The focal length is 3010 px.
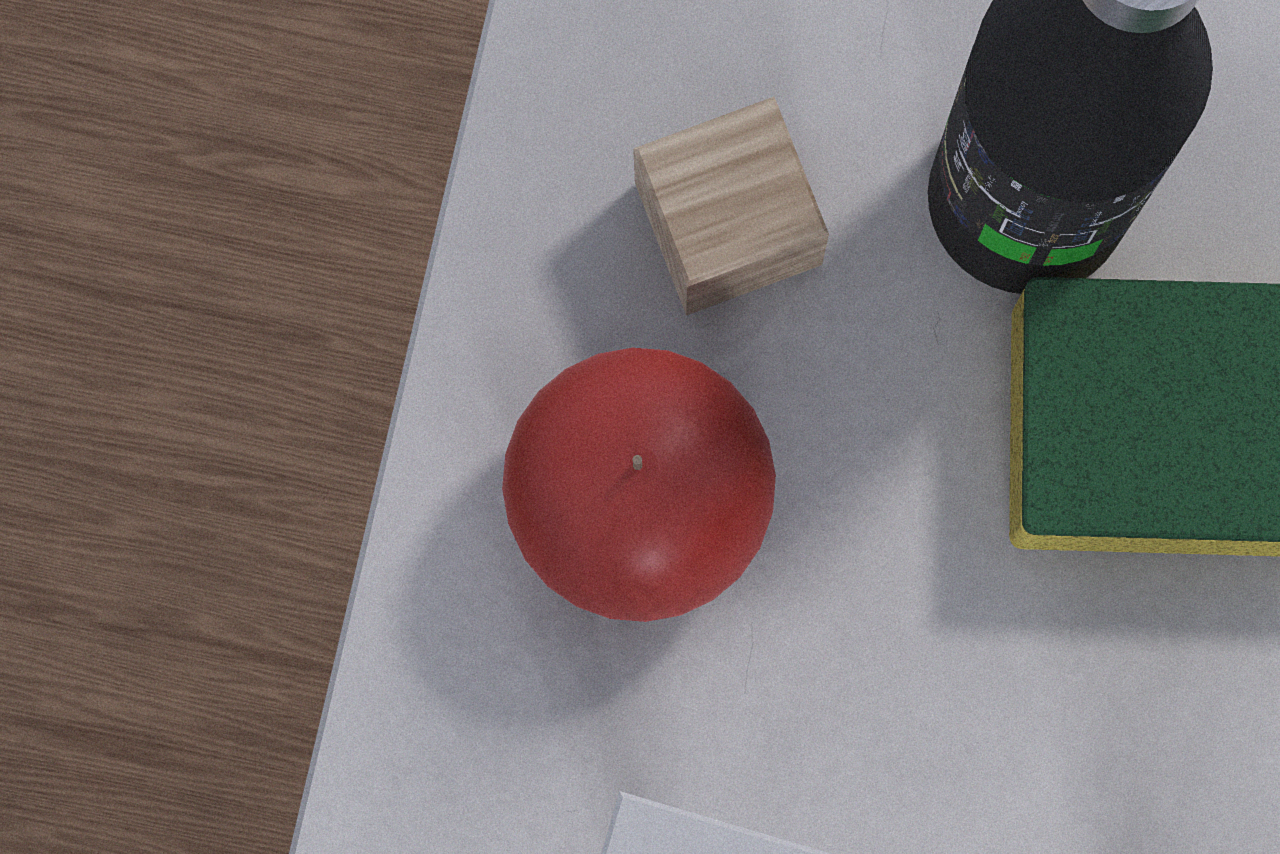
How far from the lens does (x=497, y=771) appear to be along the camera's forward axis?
0.866m

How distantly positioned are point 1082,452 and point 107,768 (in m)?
1.043

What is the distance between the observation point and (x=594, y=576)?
2.681ft

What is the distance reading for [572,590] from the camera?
827 millimetres

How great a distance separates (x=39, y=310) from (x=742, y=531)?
1.070 metres

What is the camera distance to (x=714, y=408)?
32.30 inches

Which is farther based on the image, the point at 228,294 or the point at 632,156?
the point at 228,294

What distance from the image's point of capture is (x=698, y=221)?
848 millimetres

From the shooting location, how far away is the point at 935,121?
35.29 inches

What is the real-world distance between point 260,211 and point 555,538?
103.8cm

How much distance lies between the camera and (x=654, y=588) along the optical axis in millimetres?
818

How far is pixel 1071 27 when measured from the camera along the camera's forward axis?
699 mm

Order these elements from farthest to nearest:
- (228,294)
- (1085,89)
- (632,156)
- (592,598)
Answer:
(228,294) > (632,156) > (592,598) > (1085,89)

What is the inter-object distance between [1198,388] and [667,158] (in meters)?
0.163

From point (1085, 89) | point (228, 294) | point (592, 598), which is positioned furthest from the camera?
point (228, 294)

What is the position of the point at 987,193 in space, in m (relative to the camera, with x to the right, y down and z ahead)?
(0.093, -0.062, 0.803)

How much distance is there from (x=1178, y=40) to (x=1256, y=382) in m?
0.163

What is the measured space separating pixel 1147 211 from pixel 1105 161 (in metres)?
0.151

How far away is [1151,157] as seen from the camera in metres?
0.748

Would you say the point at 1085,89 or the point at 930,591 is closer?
the point at 1085,89

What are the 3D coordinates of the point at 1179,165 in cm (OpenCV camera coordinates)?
(16.0, -7.8, 89.3)

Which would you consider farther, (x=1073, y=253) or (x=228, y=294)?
(x=228, y=294)

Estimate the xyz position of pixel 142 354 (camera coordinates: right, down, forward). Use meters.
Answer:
(-0.299, -0.044, 1.808)
